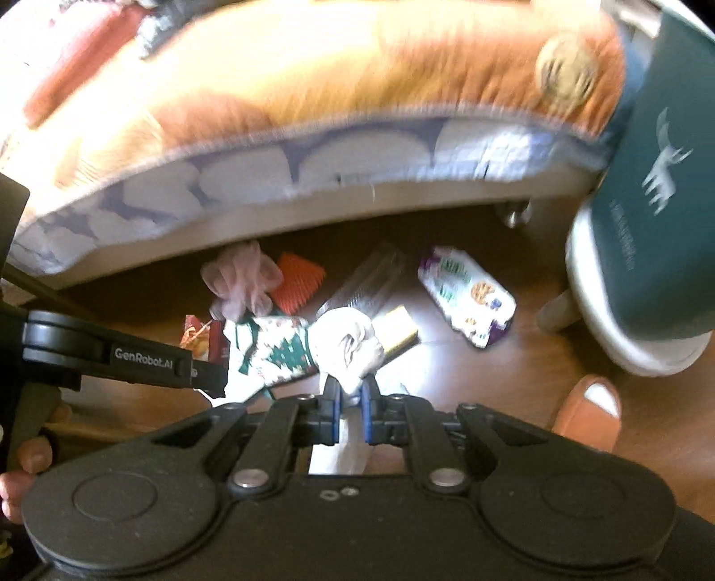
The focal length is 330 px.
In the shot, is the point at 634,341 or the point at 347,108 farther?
the point at 634,341

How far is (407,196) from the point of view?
36.5cm

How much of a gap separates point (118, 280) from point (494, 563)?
906mm

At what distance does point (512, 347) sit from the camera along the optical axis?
0.470 m

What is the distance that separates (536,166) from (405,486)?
1.058ft

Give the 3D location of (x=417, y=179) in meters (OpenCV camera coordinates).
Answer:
(0.067, -0.125, 0.311)

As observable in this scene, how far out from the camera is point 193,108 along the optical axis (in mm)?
231

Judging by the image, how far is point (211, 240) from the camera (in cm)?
42.8

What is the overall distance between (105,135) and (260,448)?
0.368 metres

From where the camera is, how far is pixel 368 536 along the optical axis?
0.043m

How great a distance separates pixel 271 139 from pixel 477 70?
0.185 metres

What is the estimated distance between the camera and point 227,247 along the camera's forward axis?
1.657 feet

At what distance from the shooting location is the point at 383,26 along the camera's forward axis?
0.200m

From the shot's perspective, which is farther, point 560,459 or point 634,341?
point 634,341

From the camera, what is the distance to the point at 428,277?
50.5 centimetres

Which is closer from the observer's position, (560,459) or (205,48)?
(560,459)

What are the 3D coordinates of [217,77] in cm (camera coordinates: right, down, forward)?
(-11.6, -19.9, 22.4)

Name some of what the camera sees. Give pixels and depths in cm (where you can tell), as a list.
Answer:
- orange slipper (590,411): 36.8 cm
- crumpled white tissue (346,344)
- orange cover (313,76): 21.7 cm
